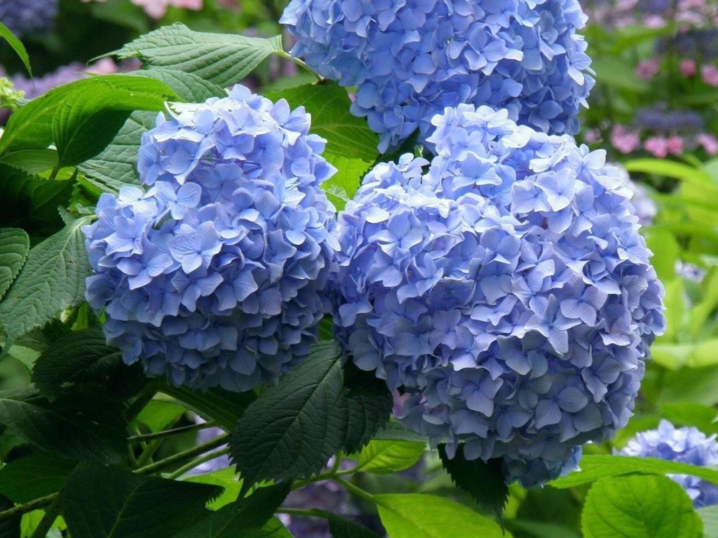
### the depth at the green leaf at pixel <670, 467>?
Approximately 1023 millimeters

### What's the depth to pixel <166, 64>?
Approximately 958 millimeters

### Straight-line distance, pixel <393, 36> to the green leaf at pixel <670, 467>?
Approximately 286 millimeters

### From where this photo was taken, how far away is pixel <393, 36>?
Approximately 942 millimeters

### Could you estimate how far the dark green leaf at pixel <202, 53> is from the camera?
Approximately 973 millimeters

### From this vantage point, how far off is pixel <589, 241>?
Approximately 862 millimeters

